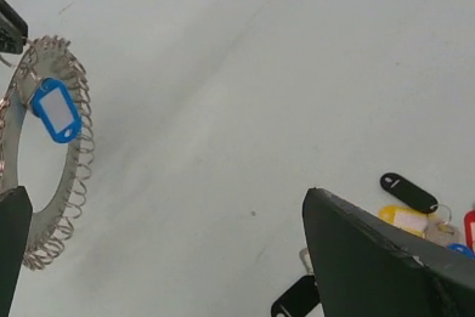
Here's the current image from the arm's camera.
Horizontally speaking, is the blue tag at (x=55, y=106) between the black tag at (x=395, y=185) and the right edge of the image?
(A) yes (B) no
(B)
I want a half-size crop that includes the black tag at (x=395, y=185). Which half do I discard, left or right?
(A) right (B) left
(B)
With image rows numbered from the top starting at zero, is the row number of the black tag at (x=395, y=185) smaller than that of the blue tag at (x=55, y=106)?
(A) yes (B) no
(B)
